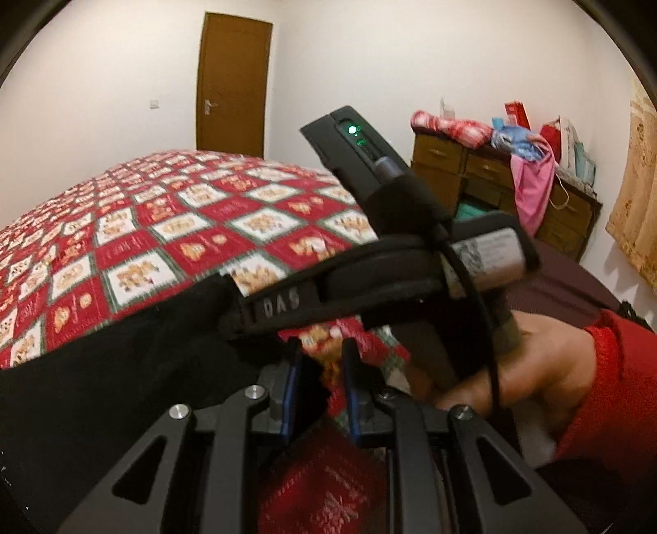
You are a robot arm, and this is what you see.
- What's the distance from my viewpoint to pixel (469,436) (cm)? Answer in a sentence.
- The range from the camera to pixel (469,436) is 5.1 cm.
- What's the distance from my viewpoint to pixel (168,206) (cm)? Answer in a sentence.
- The range from the camera to pixel (168,206) is 41.2 cm.
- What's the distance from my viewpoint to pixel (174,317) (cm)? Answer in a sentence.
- The range from the camera to pixel (174,317) is 15.7 cm.
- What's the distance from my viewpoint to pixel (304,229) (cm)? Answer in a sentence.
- The range from the camera to pixel (304,229) is 35.4 cm.
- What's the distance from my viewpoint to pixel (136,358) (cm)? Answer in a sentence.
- The range from the camera to pixel (136,358) is 12.8 cm.
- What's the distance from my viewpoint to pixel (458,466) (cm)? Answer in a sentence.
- The range from the camera to pixel (458,466) is 4.5 cm.
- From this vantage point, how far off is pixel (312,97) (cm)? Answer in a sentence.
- The z-distance from the camera to pixel (312,97) is 198.5 cm.
